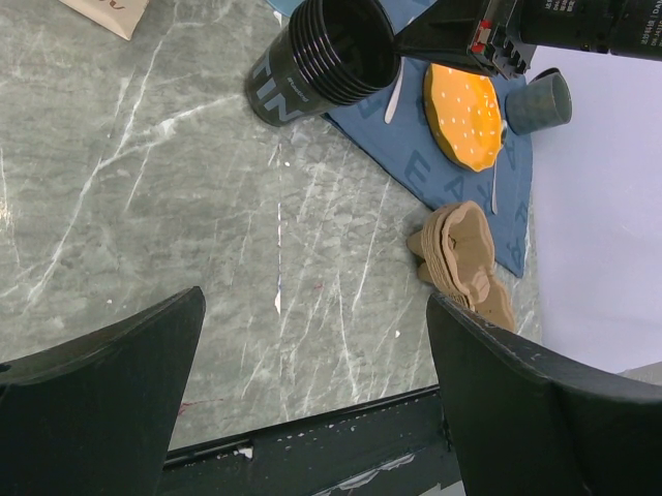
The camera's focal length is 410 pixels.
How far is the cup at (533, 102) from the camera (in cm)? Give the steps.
True span: about 11.3 cm
Endpoints: (506, 109), (569, 93)
Span in the image = sqrt((569 - 506)^2 + (109 - 93)^2) = 65 px
Depth = focal length * true span / span in the image = 410 * 11.3 / 65 = 71.3 cm
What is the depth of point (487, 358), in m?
0.091
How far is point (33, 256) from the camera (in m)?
0.271
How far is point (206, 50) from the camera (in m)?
0.367
